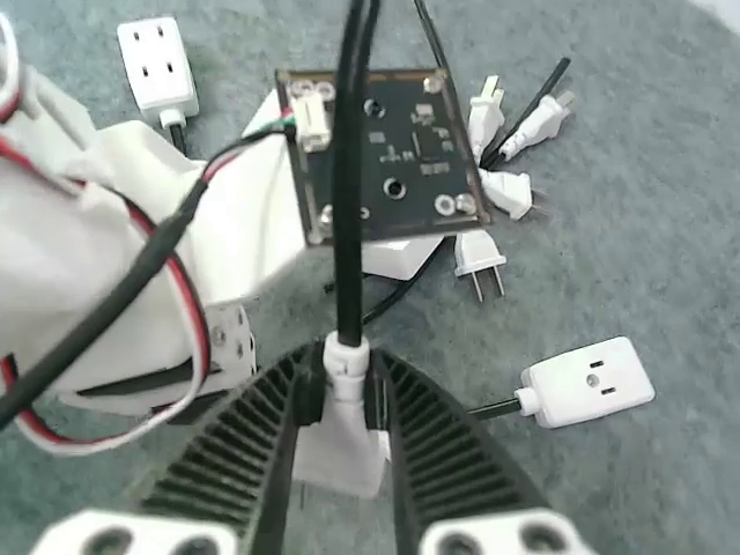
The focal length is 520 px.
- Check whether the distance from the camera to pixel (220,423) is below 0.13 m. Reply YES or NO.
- YES
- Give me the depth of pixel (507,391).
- about 0.243 m
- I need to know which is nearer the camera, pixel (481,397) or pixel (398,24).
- pixel (481,397)
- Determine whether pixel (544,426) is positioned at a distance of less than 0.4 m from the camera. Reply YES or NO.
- YES
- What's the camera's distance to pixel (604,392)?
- about 0.227 m
